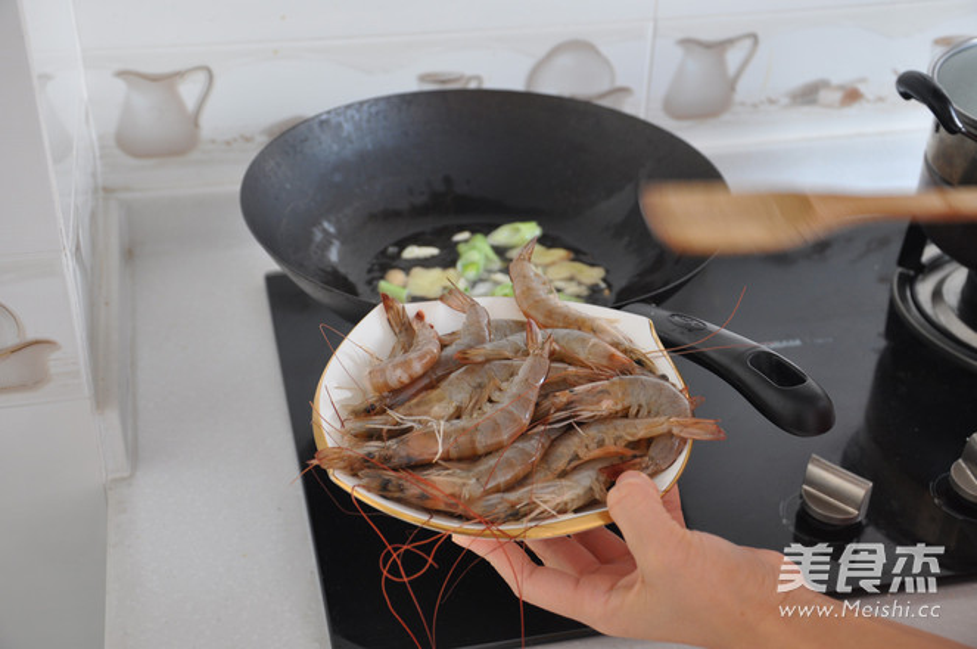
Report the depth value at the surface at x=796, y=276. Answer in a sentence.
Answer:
The distance from the camera to the surface at x=796, y=276 is 1046 mm.
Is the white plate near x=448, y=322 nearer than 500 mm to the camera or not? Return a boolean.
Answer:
False
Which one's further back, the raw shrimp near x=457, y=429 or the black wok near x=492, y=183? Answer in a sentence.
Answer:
Seen from the camera, of the raw shrimp near x=457, y=429 and the black wok near x=492, y=183 the further one is the black wok.
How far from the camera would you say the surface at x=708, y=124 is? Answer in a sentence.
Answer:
Seen from the camera, the surface at x=708, y=124 lies at a depth of 1171 mm.
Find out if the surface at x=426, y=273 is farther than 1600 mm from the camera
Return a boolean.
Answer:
False
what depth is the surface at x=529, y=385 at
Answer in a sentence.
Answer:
From the lens, the surface at x=529, y=385 is about 769 mm away.
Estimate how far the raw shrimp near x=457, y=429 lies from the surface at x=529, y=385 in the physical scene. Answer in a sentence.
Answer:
The real-world distance between the surface at x=529, y=385 and the raw shrimp near x=457, y=429 is approximately 45 mm.
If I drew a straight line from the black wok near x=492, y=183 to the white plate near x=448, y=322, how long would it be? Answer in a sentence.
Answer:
The distance separating the black wok near x=492, y=183 and the white plate near x=448, y=322 is roughly 252 mm.
